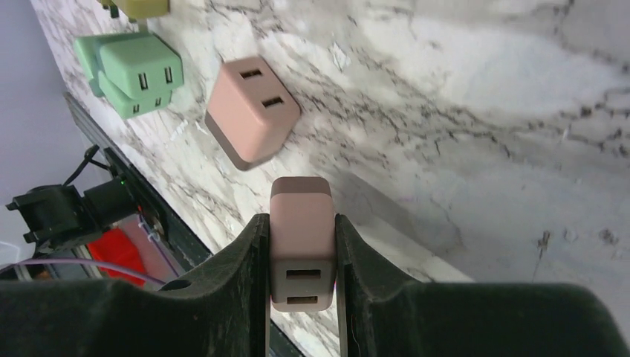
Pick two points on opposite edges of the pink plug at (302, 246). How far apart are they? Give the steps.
True size ~ 5.6 cm
Opposite edges: (302, 177), (303, 310)
Size in the image = sqrt((303 - 302)**2 + (310 - 177)**2) = 133 px
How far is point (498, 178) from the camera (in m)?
0.107
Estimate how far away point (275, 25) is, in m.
0.149
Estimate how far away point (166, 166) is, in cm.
35.5
